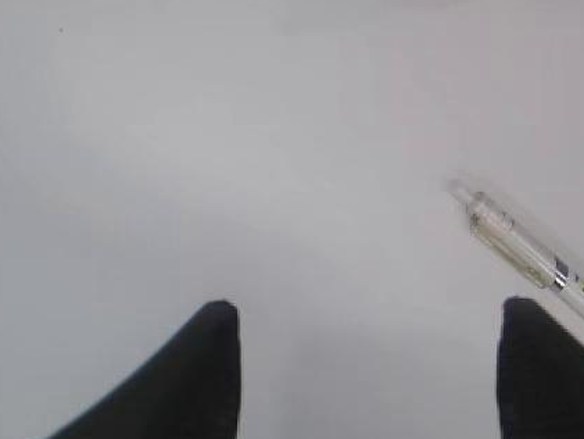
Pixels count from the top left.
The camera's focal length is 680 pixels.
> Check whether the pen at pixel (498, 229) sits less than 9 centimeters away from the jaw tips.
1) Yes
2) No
2
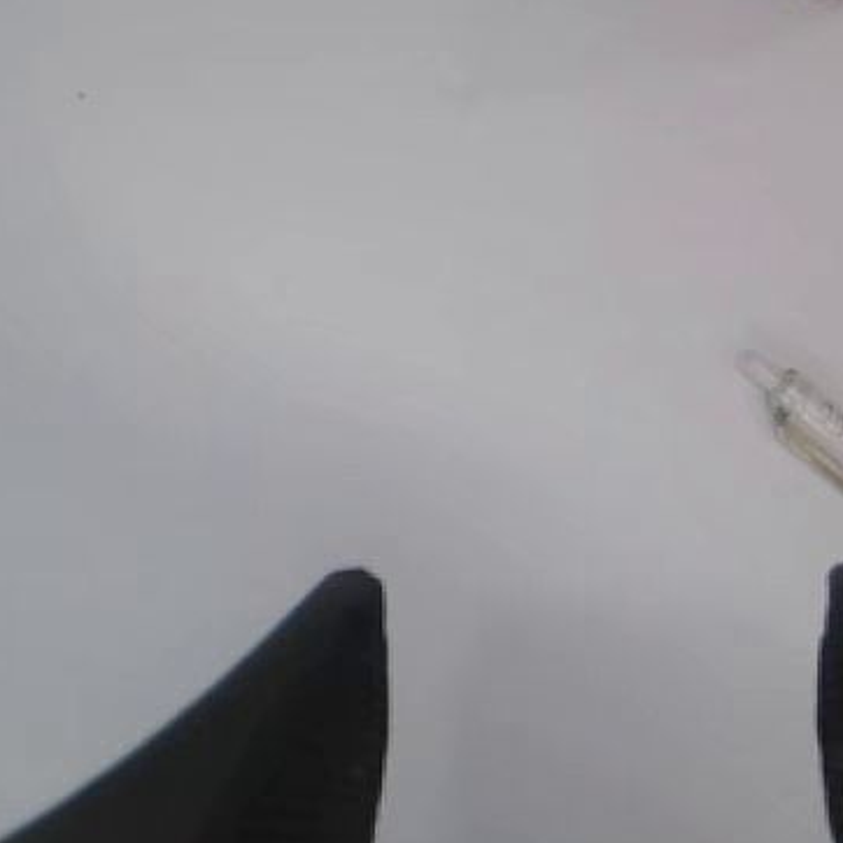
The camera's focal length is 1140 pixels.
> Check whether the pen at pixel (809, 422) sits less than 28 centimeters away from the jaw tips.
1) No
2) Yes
2
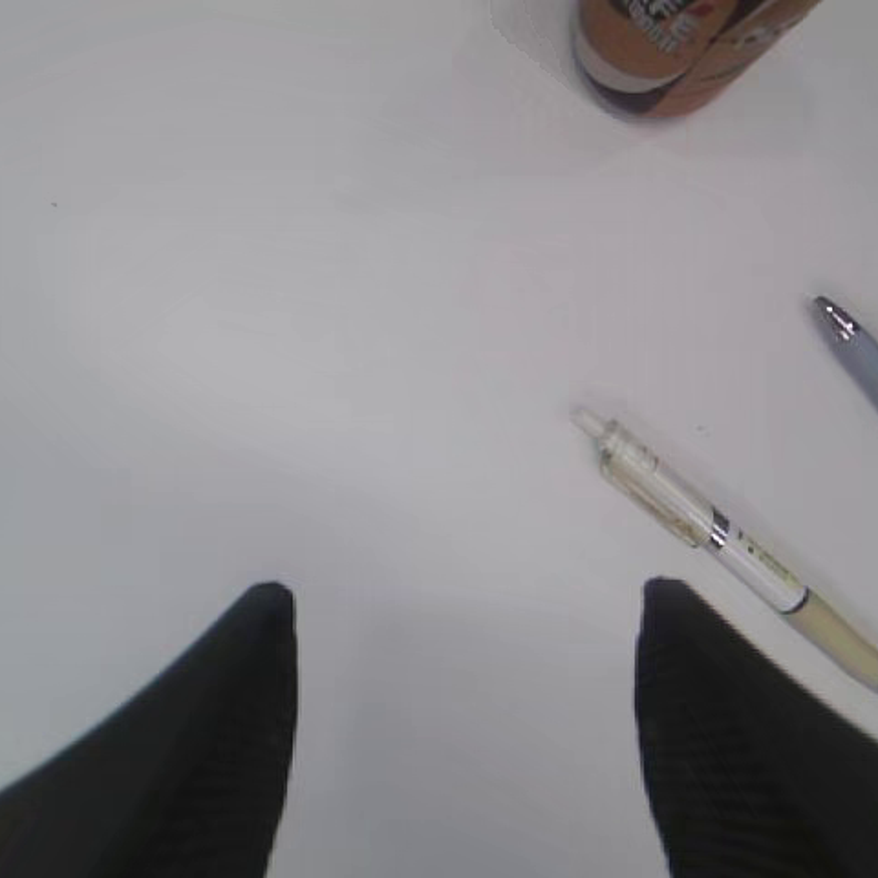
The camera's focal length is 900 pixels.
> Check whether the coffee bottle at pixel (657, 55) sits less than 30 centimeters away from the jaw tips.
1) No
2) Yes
2
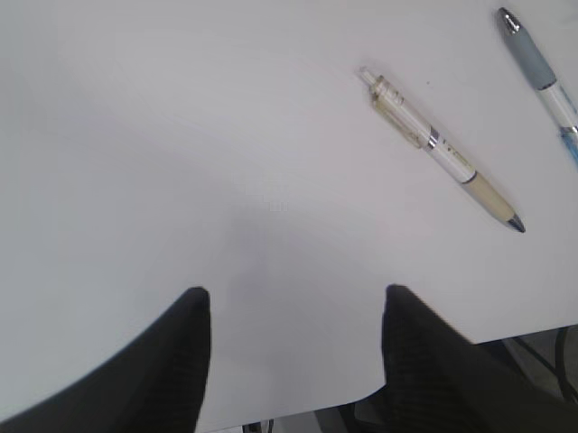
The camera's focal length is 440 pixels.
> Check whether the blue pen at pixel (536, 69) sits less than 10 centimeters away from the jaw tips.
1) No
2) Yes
1
